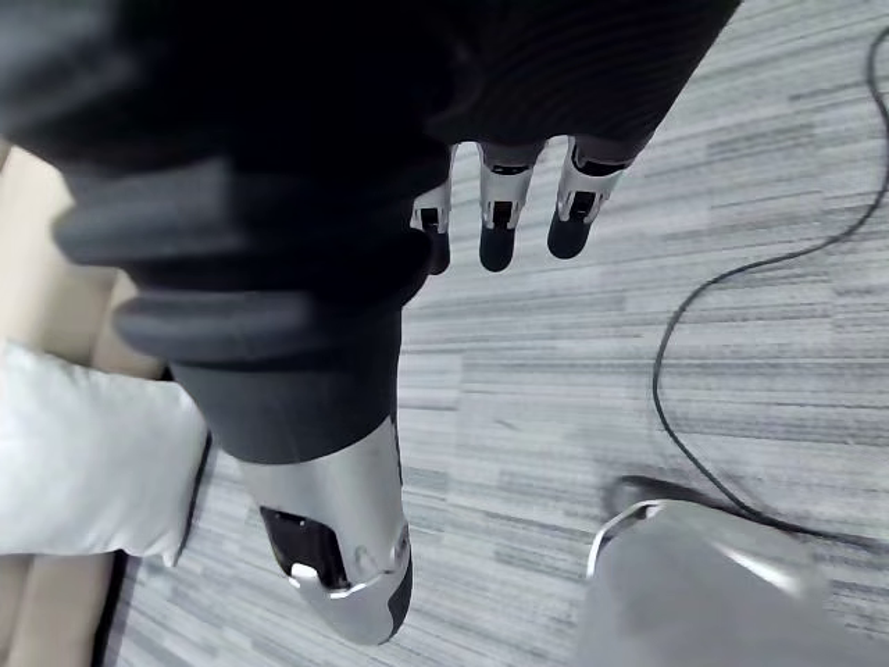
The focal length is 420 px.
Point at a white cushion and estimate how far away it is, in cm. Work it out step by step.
Position in the image: (100, 448)
Edges: (92, 552), (104, 372)
Apparent span = √((104 − 92)² + (552 − 372)²) = 180 px
True span ≈ 37.6 cm
Distance from the camera = focal length × true span / apparent span = 420 × 37.6 / 180 = 87.7 cm
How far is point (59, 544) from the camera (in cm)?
77.6
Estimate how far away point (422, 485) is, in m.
0.709
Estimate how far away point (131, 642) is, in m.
0.967
